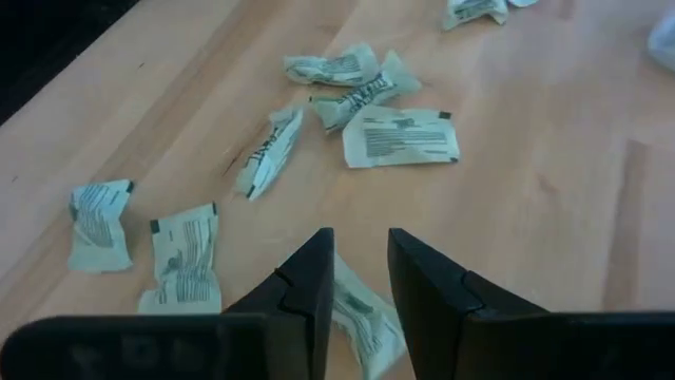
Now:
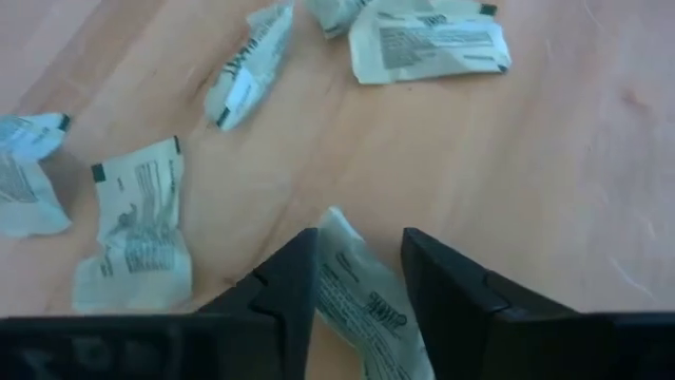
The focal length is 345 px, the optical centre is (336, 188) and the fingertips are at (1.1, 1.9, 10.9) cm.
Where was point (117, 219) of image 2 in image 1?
[167, 261]
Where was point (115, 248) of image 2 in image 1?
[169, 283]
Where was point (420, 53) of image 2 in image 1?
[393, 147]
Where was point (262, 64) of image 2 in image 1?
[279, 153]
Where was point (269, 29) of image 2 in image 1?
[286, 127]
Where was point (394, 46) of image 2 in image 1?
[375, 142]
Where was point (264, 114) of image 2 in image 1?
[278, 188]
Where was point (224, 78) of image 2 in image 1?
[251, 162]
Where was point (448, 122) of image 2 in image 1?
[412, 198]
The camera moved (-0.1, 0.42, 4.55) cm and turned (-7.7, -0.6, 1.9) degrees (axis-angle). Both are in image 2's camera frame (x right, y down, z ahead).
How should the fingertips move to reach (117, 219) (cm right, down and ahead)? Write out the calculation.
Match in image 1: (167, 261)
Lens distortion: small
With the camera's turn undone = (167, 261) rotated by (7.7, 0.6, -1.9) degrees = (176, 219)
Parallax in x = 176 - 117 = 59 px
Pixels from centre = 176 - 336 = -160 px
Depth = (focal length * move right - pixels from centre * move ahead) / parallax = (345 * (-0.1) - (-160) * 4.55) / 59 = (-34.5 - (-728)) / 59 = 693.5 / 59 = 11.8 cm
Right of the camera = (x - centre x) * depth / focal length = (117 - 336) * 11.8 / 345 = -7.5 cm
Down from the camera = (y - centre y) * depth / focal length = (219 - 188) * 11.8 / 345 = 1.1 cm
From the fingertips = (right, down, depth) - fingertips = (-7.5, 1.1, 11.8) - (1.1, 1.9, 10.9) = (-8.6, -0.8, 0.9) cm
Between the fingers? no
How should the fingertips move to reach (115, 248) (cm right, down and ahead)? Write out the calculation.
Match in image 1: (169, 283)
Lens distortion: small
With the camera's turn undone = (169, 283) rotated by (7.7, 0.6, -1.9) degrees = (180, 239)
Parallax in x = 180 - 115 = 65 px
Pixels from centre = 180 - 336 = -156 px
Depth = (focal length * move right - pixels from centre * move ahead) / parallax = (345 * (-0.1) - (-156) * 4.55) / 65 = (-34.5 - (-709.8)) / 65 = 675.3 / 65 = 10.4 cm
Right of the camera = (x - centre x) * depth / focal length = (115 - 336) * 10.4 / 345 = -6.7 cm
Down from the camera = (y - centre y) * depth / focal length = (248 - 188) * 10.4 / 345 = 1.8 cm
From the fingertips = (right, down, depth) - fingertips = (-6.7, 1.8, 10.4) - (1.1, 1.9, 10.9) = (-7.8, -0.1, -0.5) cm
Between the fingers? no
